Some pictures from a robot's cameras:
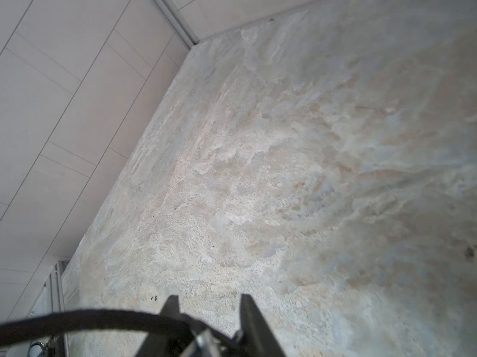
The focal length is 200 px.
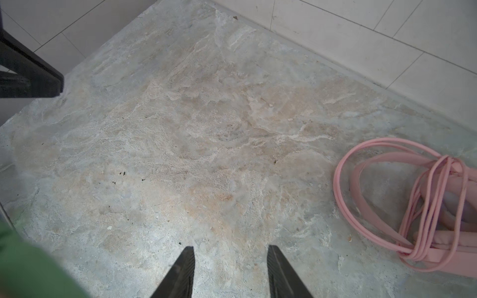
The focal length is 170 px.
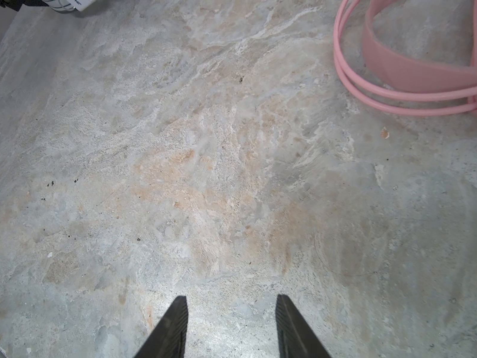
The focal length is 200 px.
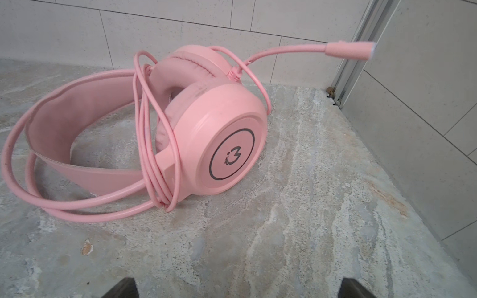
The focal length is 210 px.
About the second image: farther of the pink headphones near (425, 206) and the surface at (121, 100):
surface at (121, 100)
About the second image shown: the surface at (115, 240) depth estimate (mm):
319
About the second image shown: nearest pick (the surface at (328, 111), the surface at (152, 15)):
surface at (328, 111)
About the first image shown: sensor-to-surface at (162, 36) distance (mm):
572
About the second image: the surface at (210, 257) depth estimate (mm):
298
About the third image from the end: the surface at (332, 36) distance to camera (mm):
399
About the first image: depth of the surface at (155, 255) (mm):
310
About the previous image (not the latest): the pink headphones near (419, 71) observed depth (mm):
190
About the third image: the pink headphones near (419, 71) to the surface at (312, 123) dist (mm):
93
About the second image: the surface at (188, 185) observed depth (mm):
341
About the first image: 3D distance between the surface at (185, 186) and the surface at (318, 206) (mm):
214
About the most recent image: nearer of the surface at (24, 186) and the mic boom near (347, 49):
mic boom near (347, 49)
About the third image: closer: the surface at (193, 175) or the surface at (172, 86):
surface at (193, 175)
